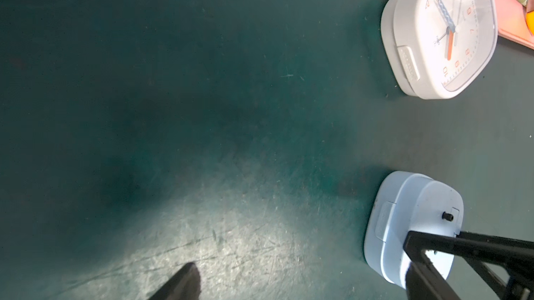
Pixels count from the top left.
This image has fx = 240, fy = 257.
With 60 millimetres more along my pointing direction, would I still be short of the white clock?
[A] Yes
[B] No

A

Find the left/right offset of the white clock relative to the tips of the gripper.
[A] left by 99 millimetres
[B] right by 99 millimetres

B

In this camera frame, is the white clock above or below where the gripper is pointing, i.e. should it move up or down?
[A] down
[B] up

B

